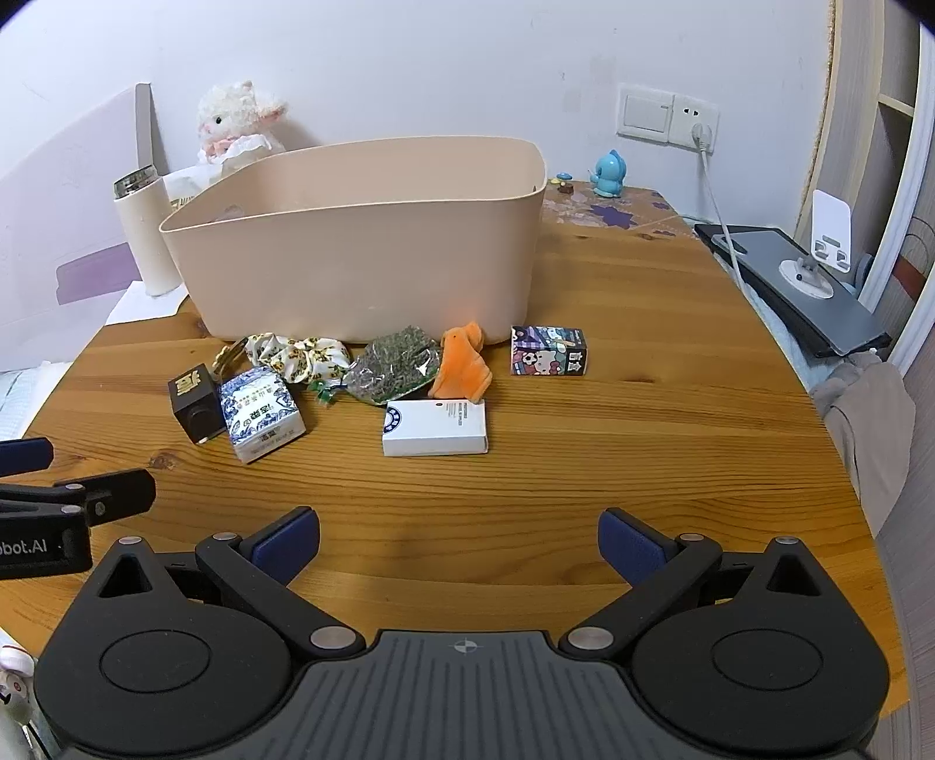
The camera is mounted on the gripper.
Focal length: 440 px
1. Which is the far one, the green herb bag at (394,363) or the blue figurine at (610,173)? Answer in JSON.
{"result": "blue figurine"}
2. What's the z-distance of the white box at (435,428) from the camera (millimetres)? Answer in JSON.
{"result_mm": 247}
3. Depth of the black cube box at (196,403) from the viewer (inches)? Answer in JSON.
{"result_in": 9.7}
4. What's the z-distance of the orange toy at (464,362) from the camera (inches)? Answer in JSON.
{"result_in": 9.9}
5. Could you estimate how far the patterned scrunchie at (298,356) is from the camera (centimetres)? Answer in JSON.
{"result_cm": 27.8}
